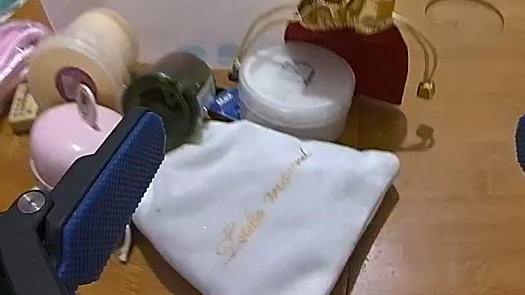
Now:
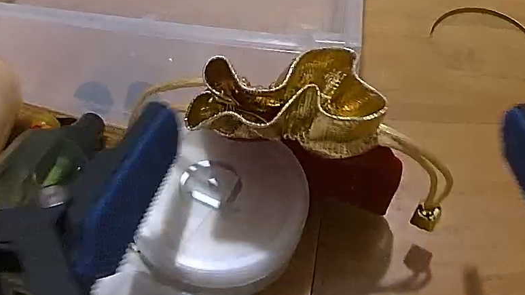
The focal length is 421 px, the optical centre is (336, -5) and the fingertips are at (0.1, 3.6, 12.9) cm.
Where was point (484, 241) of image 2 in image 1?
[468, 123]
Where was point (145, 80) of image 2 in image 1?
[230, 40]
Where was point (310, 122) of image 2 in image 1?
[359, 11]
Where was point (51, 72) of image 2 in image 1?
[157, 37]
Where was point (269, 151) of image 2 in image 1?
[330, 56]
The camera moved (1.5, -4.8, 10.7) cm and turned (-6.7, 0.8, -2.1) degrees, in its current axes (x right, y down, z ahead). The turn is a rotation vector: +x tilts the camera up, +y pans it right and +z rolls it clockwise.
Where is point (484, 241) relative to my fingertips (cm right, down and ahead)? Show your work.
Match in image 1: (468, 123)
Lens distortion: too large to triangulate
Estimated depth ≈ 14.2 cm
Right of the camera ≈ 6.0 cm
Down from the camera ≈ 10.0 cm
From the fingertips = (right, down, depth) − fingertips = (6.0, 10.0, 14.2) − (0.1, 3.6, 12.9) = (5.9, 6.4, 1.3) cm
Is that point where the fingertips would close? no
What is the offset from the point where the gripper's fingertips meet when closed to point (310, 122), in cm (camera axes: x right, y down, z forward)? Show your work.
Match in image 1: (359, 11)
Lens distortion: small
With the camera's turn undone = (359, 11) rotated by (6.7, -0.8, 2.1) degrees = (353, -38)
Parallax in y = -38 − 122 = -160 px
Pixels from centre = -38 − (-5) = -33 px
Depth = (focal length × move down − pixels from centre × move ahead) / parallax = (421 × (-4.8) − (-33) × 10.7) / (-160) = (-2020.8 − (-353.1)) / (-160) = -1667.7 / (-160) = 10.4 cm
Right of the camera = (x − centre x) × depth / focal length = (310 − 336) × 10.4 / 421 = -0.6 cm
Down from the camera = (y − centre y) × depth / focal length = (122 − (-5)) × 10.4 / 421 = 3.1 cm
From the fingertips = (right, down, depth) − fingertips = (-0.6, 3.1, 10.4) − (0.1, 3.6, 12.9) = (-0.7, -0.5, -2.5) cm
Is that point where the fingertips would close? maybe
